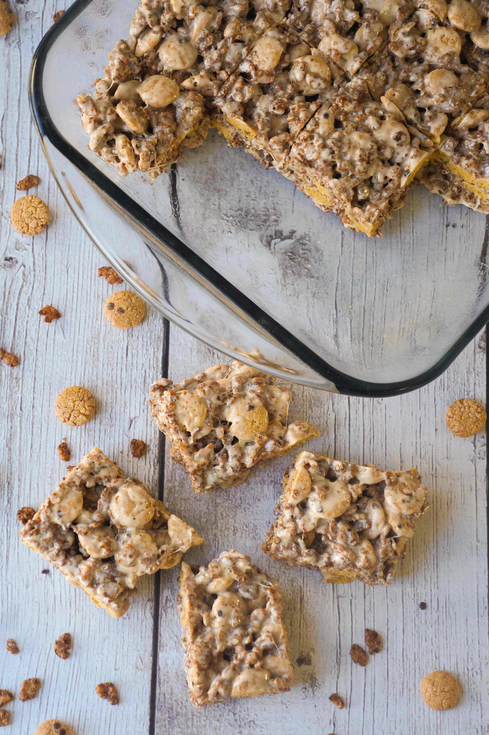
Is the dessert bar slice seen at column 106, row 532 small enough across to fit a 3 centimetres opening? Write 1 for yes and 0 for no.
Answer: 0
